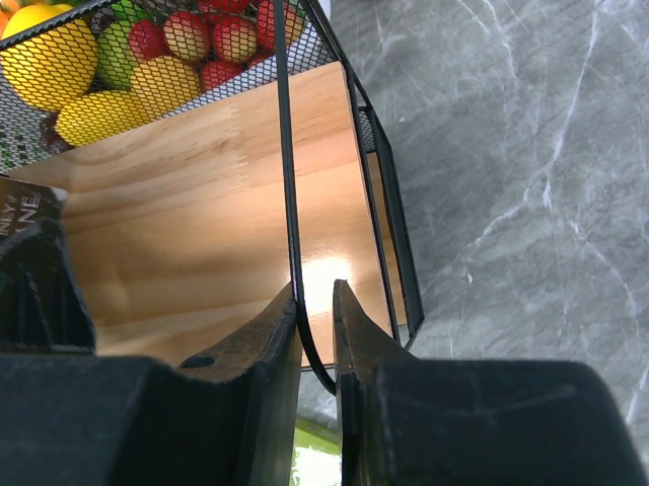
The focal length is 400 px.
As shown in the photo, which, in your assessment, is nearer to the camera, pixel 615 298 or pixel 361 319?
pixel 361 319

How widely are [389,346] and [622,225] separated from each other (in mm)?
312

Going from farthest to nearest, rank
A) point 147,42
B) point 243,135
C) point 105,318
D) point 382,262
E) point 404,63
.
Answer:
point 404,63 > point 147,42 > point 105,318 > point 243,135 > point 382,262

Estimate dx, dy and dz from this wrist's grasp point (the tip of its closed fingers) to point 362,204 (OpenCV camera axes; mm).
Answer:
(20, -37, 46)

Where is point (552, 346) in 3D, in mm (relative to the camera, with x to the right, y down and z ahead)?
(177, 85, 317)

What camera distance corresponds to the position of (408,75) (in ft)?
1.183

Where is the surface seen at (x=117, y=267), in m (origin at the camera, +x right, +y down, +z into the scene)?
(-0.128, 0.016, 0.235)

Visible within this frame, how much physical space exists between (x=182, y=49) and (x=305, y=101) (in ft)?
0.606

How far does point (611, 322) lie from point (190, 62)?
1.310ft

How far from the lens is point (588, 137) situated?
0.317 meters

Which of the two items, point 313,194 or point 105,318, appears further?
point 105,318

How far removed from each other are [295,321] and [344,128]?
0.119 meters

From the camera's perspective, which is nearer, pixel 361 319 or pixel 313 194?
pixel 361 319

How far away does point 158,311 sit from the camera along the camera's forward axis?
225 mm

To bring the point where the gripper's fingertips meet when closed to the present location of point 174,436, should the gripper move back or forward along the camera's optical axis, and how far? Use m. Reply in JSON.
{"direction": "back", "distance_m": 0.109}

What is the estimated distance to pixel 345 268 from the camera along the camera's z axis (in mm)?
195

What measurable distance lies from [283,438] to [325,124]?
0.153 metres

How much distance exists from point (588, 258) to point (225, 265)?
0.279 meters

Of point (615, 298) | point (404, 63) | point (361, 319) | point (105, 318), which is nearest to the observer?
point (361, 319)

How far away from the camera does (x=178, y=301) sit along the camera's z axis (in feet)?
0.725

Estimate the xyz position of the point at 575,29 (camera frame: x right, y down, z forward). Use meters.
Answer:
(0.200, -0.174, 0.324)

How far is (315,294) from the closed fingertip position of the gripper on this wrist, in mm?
49

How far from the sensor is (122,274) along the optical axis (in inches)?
9.20

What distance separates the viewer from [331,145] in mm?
200

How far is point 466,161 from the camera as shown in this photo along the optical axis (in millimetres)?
343

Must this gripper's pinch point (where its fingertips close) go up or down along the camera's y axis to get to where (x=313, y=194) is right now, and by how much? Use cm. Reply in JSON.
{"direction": "up", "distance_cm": 4.2}

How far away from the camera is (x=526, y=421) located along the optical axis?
1.19 inches
